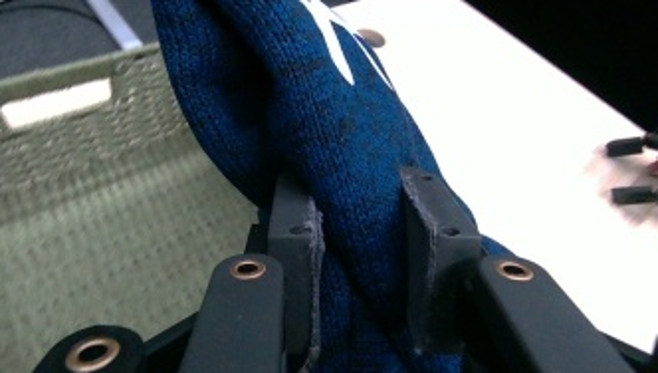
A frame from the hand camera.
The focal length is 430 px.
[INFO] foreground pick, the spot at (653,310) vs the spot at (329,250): spot at (329,250)
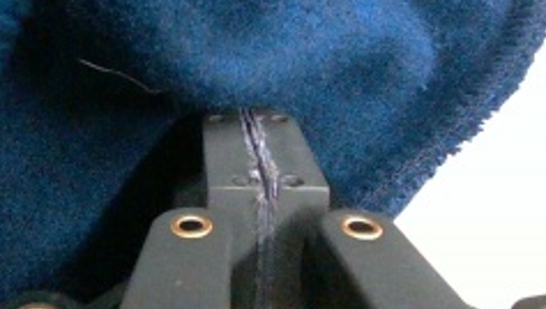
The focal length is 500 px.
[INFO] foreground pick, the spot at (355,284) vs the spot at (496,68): spot at (355,284)
